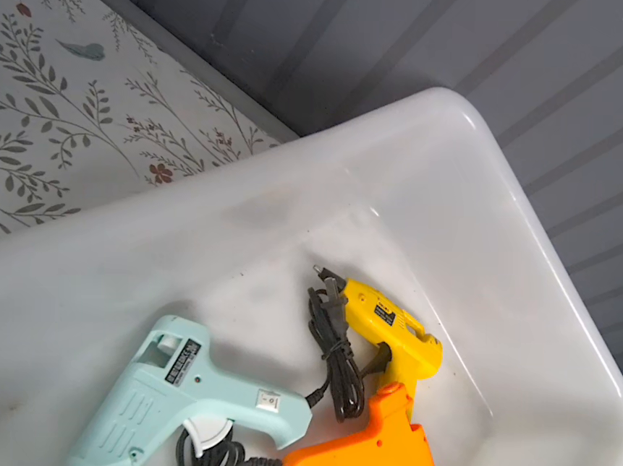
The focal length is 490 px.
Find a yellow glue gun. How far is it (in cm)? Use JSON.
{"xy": [379, 321], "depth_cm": 38.7}
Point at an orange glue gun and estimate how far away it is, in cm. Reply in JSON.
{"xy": [384, 453], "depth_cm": 33.8}
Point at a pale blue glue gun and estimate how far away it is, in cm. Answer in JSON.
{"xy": [172, 393], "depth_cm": 28.0}
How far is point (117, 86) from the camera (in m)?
0.343
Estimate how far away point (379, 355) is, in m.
0.397
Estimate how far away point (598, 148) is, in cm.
40.6
